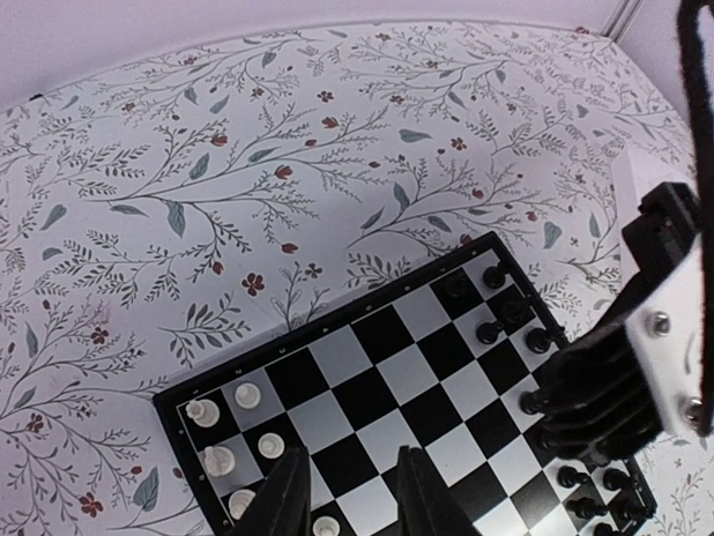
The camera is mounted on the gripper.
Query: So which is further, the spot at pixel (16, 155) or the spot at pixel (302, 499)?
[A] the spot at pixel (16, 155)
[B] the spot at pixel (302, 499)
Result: [A] the spot at pixel (16, 155)
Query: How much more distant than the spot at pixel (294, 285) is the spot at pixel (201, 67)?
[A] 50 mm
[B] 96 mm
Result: [B] 96 mm
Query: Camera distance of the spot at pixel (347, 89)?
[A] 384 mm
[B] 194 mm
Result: [A] 384 mm
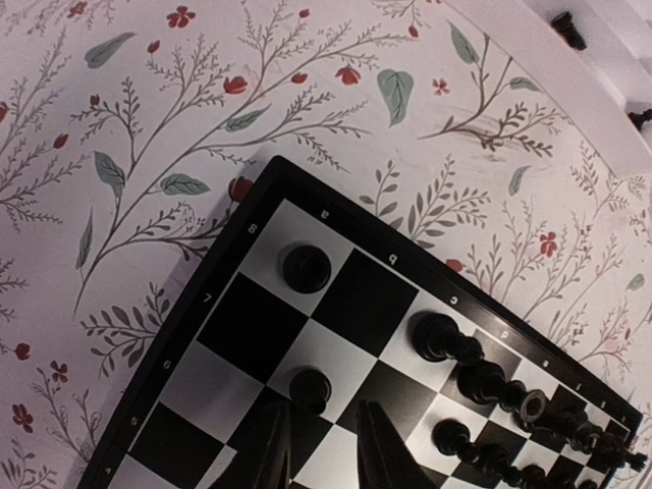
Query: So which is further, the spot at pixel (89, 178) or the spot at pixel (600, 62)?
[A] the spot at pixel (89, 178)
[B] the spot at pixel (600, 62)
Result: [B] the spot at pixel (600, 62)
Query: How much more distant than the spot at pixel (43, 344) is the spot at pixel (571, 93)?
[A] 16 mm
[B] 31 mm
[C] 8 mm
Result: [B] 31 mm
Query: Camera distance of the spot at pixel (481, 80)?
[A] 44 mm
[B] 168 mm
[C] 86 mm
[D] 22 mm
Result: [B] 168 mm
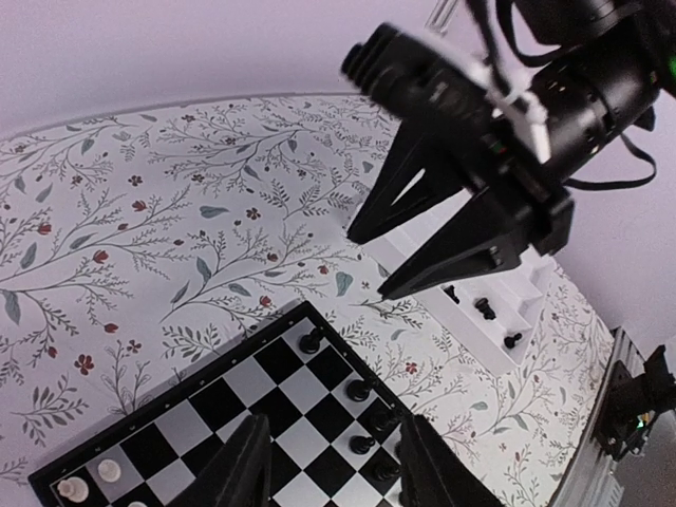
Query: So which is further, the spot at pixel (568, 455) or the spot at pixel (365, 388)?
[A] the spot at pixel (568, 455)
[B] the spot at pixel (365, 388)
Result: [A] the spot at pixel (568, 455)
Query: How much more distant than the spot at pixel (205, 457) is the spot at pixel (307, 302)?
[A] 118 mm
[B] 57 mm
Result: [A] 118 mm
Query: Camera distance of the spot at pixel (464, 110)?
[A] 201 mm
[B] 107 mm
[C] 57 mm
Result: [B] 107 mm
